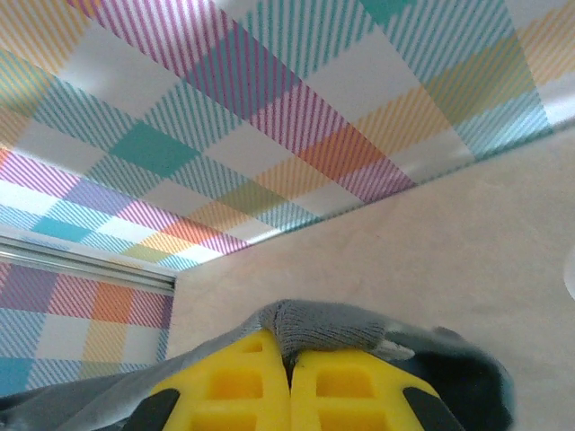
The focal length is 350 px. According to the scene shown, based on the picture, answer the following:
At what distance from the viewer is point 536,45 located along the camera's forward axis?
0.33 m

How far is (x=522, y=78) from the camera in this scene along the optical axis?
363 millimetres

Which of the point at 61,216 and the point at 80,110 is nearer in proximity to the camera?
the point at 80,110

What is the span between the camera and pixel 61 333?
0.74 metres

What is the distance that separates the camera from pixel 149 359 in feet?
2.81

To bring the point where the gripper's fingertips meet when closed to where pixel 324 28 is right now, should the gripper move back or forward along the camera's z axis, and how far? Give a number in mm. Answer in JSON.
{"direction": "forward", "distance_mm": 218}

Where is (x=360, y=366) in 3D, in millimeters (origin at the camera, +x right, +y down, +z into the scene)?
(15, 30, 70)

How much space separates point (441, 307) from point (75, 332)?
2.409 ft

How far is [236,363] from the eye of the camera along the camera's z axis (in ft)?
0.23

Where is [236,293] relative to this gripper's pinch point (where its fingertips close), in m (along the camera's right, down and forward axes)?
(-0.096, 0.120, 0.625)

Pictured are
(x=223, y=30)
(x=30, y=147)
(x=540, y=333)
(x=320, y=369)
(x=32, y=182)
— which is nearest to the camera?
(x=320, y=369)

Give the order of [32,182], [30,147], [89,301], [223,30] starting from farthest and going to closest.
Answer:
[89,301]
[32,182]
[30,147]
[223,30]

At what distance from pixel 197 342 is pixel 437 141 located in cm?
61.1

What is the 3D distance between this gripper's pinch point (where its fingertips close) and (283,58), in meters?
0.31

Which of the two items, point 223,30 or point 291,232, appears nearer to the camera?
point 223,30

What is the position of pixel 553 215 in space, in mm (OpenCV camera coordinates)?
(301, -1, 389)

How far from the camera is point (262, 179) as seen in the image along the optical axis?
525mm

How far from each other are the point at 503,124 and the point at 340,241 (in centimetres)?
28.1

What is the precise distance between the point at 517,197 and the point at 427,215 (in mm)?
109

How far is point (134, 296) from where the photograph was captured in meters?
0.88

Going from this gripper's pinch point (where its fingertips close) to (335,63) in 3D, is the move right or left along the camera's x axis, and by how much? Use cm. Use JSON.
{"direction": "right", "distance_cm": 5.0}

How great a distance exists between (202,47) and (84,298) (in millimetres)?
690

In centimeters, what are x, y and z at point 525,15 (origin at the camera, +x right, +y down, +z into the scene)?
(20.9, -17.4, 30.3)

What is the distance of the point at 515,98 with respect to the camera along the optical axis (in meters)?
0.39

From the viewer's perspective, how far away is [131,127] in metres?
0.42

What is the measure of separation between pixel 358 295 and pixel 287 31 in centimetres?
37.0

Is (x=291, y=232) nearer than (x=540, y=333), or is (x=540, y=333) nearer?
(x=540, y=333)
